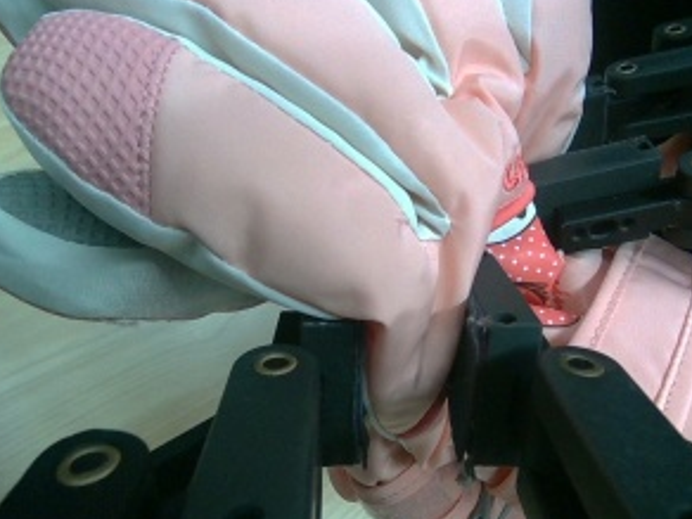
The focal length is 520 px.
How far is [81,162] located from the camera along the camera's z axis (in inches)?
2.67

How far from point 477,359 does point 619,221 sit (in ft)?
0.159

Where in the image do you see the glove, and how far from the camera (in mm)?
(299, 162), 73 mm

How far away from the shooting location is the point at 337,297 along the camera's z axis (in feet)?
0.252

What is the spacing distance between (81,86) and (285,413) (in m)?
0.049

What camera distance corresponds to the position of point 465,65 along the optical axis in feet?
0.281

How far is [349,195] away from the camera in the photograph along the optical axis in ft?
0.244

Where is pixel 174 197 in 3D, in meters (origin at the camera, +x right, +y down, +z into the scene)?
(-0.023, -0.008, 0.070)

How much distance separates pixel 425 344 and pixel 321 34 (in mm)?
51

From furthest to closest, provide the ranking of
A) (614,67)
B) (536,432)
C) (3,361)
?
1. (3,361)
2. (614,67)
3. (536,432)

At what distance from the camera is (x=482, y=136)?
0.081 metres

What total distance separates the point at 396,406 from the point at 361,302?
0.025 m

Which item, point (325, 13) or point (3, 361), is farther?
point (3, 361)

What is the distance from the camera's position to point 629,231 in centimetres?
10.1

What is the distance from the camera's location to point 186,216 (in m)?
0.072

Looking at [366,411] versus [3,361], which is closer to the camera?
[366,411]

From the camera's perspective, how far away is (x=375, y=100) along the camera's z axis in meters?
0.076

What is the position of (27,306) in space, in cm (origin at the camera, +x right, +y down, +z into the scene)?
(-15.8, 2.4, 25.5)
